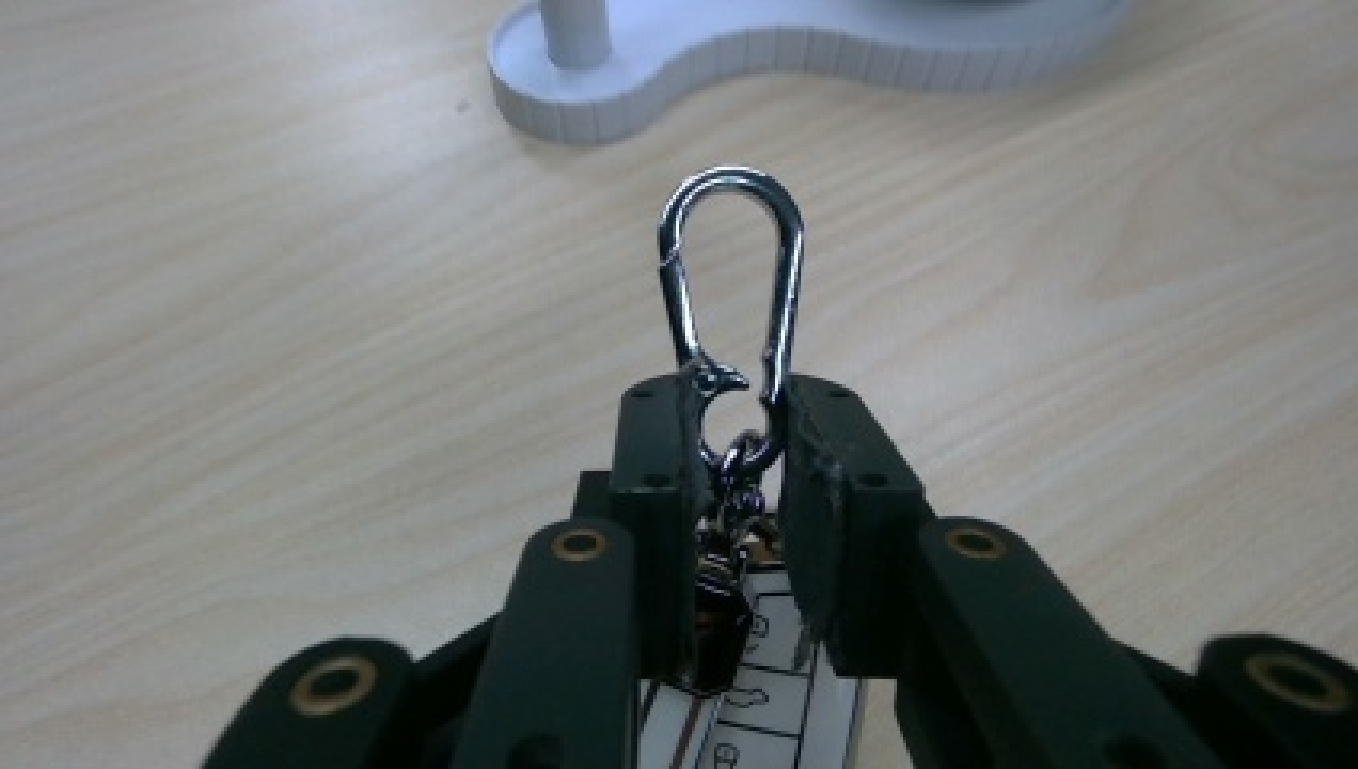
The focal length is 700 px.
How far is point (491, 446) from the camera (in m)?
0.174
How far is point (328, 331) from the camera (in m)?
0.192
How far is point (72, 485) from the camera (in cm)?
17.2
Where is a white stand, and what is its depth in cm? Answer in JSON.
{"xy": [674, 88], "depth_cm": 22.4}
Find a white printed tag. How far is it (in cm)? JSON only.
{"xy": [770, 706], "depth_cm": 9.9}
